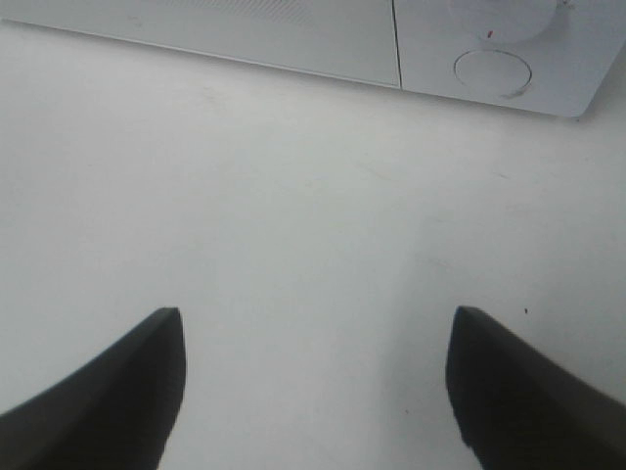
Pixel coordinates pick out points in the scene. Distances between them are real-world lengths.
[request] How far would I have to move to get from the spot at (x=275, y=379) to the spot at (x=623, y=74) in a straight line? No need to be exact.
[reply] 25 cm
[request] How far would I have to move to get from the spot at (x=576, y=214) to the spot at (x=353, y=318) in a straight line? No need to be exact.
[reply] 13 cm
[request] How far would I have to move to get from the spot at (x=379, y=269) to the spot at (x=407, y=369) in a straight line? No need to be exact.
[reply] 5 cm
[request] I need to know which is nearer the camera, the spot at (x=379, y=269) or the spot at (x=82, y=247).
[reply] The spot at (x=379, y=269)
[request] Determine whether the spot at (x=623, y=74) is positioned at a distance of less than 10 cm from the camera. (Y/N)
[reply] N
